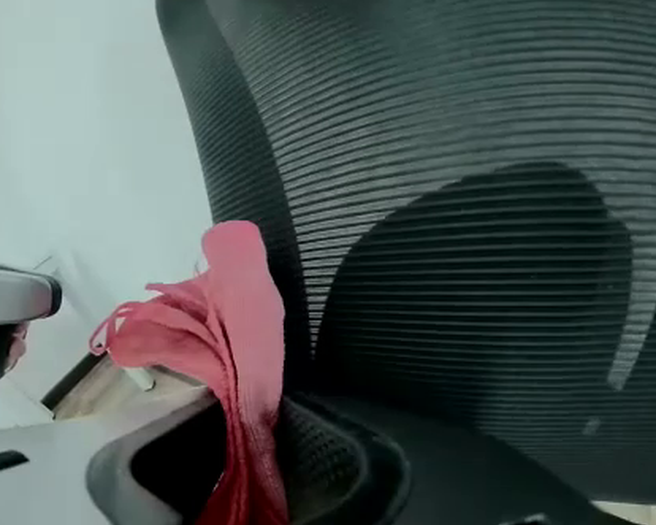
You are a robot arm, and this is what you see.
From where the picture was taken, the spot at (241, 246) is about 96 mm away.
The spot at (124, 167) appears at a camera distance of 299 mm.
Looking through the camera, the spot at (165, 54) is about 198 mm away.
